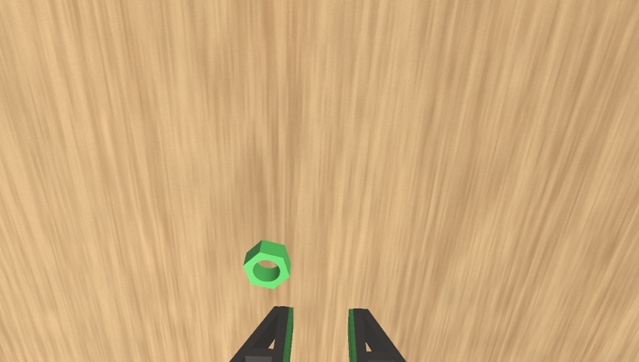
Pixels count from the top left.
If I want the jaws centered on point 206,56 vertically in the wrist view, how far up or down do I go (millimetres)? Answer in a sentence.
According to the wrist camera, point 206,56 sits relative to the claw's center line at 55 mm up.
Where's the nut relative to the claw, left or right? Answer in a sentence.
Relative to the gripper, the nut is on the left.
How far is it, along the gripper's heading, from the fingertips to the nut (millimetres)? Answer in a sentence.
The fingertips would come level with the nut after a forward move of 82 mm.
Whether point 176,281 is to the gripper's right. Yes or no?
No.
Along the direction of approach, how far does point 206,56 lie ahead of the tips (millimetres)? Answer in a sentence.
For the fingertips to be even with point 206,56, the arm must advance 82 mm.
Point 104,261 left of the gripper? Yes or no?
Yes.
